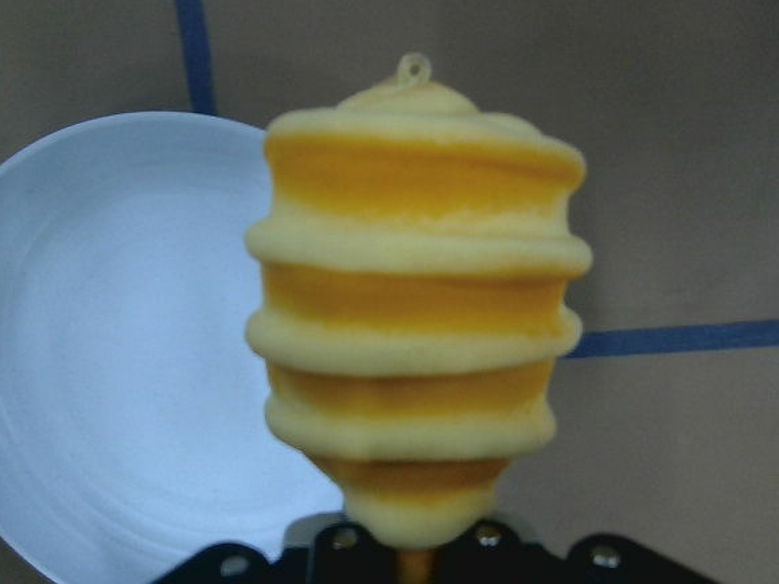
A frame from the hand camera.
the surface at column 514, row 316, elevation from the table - 12.0 cm.
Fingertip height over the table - 8.4 cm.
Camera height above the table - 22.7 cm.
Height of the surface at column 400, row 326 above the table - 12.8 cm.
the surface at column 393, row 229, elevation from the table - 12.7 cm.
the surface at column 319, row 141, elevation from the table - 12.3 cm.
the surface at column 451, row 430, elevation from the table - 12.8 cm.
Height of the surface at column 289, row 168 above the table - 12.0 cm.
